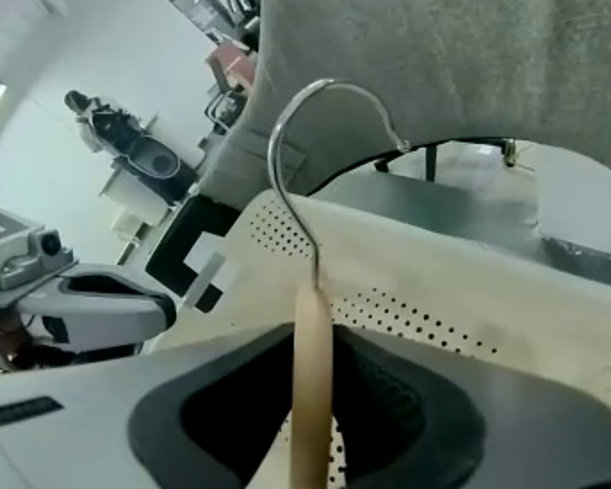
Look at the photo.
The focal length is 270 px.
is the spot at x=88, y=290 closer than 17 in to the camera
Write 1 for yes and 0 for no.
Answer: 1
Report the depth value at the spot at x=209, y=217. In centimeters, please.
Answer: 31.3 cm
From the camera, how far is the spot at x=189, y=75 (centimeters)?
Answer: 272.2 cm
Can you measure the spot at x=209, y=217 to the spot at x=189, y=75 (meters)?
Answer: 3.384 m
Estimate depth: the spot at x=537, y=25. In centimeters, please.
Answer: 8.6 cm
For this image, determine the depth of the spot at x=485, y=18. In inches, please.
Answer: 4.2 in
